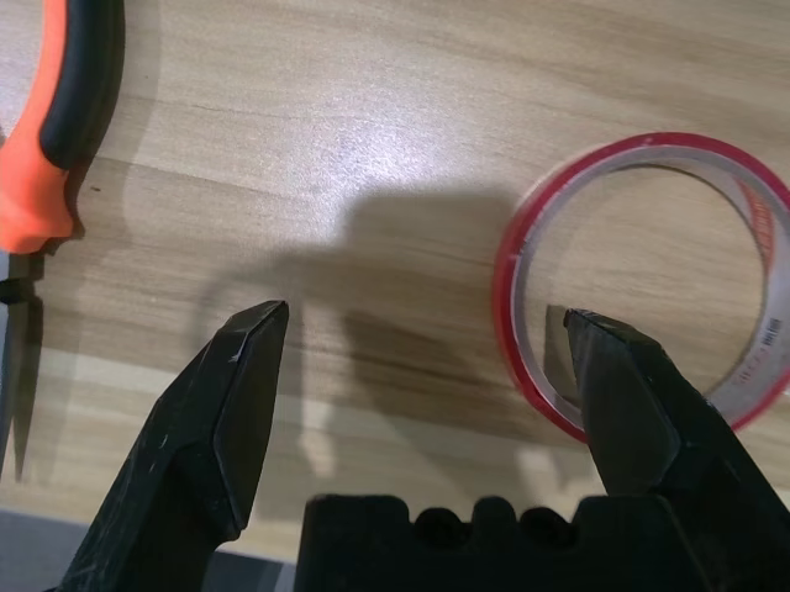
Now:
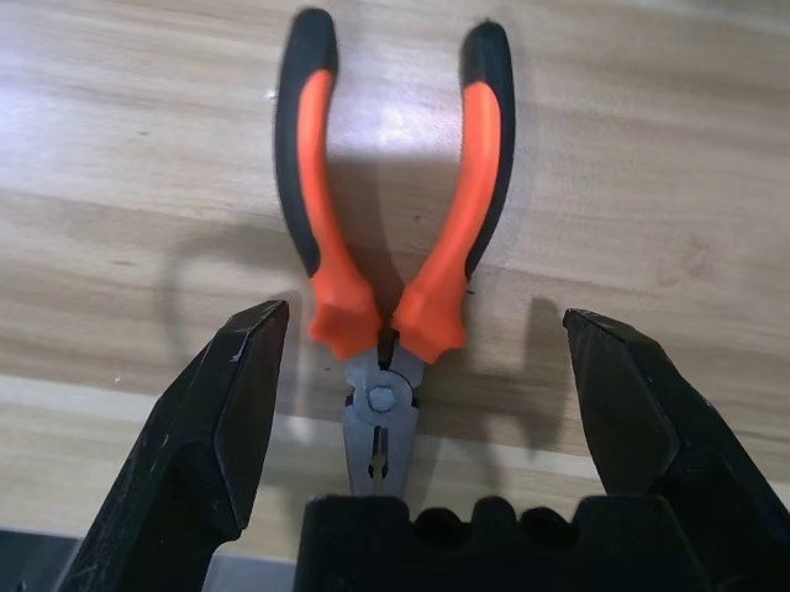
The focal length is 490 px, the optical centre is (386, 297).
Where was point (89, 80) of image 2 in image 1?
out of view
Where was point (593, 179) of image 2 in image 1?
[225, 69]
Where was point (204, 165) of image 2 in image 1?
out of view
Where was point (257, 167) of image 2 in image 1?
out of view
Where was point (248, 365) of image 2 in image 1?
on the gripper
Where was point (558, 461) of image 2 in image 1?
hidden
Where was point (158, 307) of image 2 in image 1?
out of view
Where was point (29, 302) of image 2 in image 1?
out of view
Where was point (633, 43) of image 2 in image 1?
out of view
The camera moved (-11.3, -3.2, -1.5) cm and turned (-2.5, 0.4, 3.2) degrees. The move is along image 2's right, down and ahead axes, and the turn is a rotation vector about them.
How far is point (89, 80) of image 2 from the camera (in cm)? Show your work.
Match in image 1: out of view, so can't triangulate
Estimated depth ≈ 14.1 cm
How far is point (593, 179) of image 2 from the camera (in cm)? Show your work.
Match in image 1: (225, 69)
Lens distortion: small
Without the rotation = (225, 69) rotated by (2.5, -0.4, -3.2) degrees = (204, 52)
Disparity in x = 204 - 593 = -389 px
Pixels from centre = 204 - 386 = -182 px
Depth = (focal length · move right - pixels from centre · move ahead) / disparity = (490 · (-11.3) - (-182) · (-1.5)) / (-389) = (-5537 - 273) / (-389) = -5810 / (-389) = 14.9 cm
